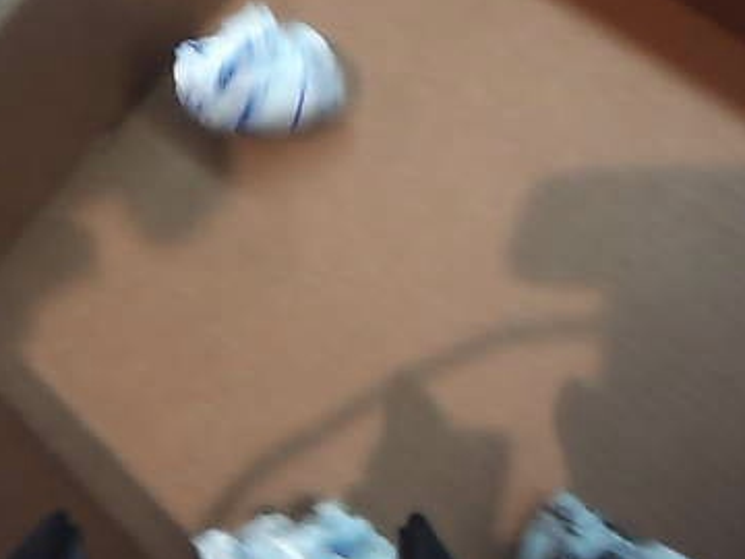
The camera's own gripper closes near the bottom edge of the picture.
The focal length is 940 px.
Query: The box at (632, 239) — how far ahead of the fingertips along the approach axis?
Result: approx. 11.7 cm
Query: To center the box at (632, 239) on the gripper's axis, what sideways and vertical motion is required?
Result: 7.5 cm right / 4.2 cm down
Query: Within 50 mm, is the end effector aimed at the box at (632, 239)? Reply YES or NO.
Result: NO
